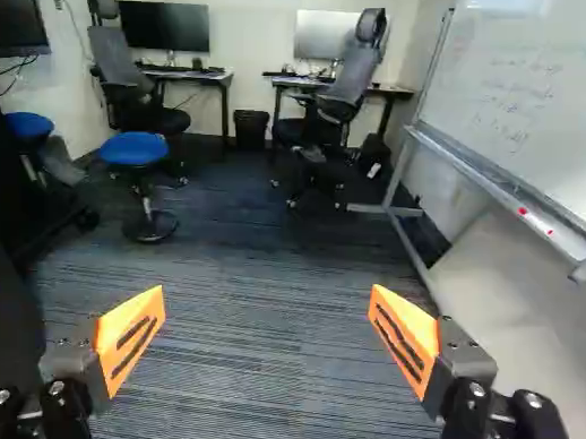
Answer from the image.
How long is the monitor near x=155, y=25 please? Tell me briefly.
Estimated 0.81 metres.
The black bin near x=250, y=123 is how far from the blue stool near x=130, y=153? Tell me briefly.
Just about 1.84 metres.
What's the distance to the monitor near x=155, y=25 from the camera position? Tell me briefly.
Depth: 2.50 metres.
